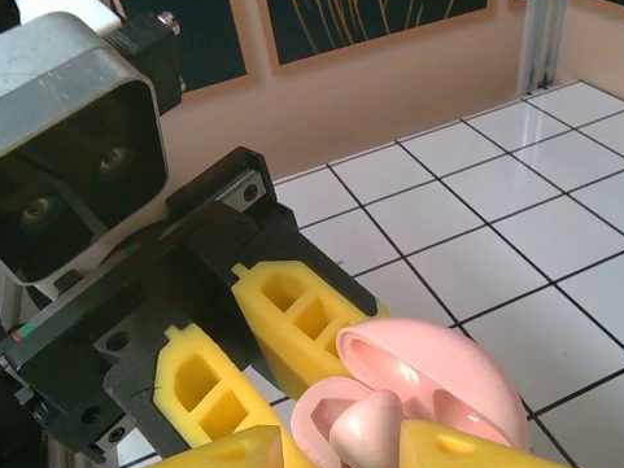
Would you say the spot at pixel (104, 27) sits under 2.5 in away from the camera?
No
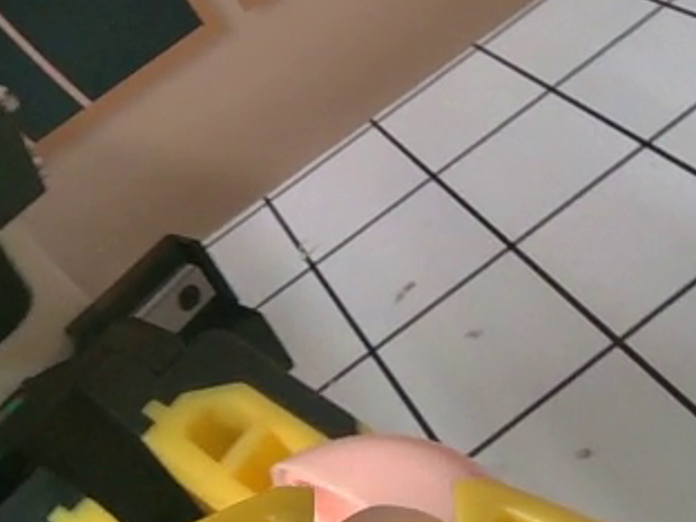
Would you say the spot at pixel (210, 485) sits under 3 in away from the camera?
No
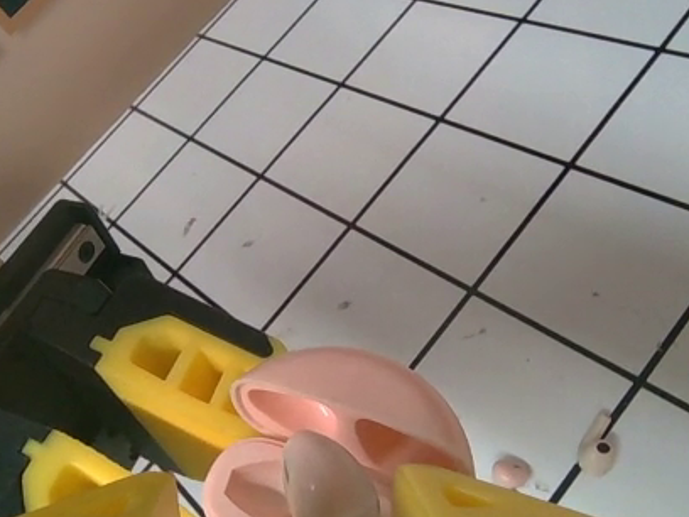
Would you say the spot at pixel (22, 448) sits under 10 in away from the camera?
Yes
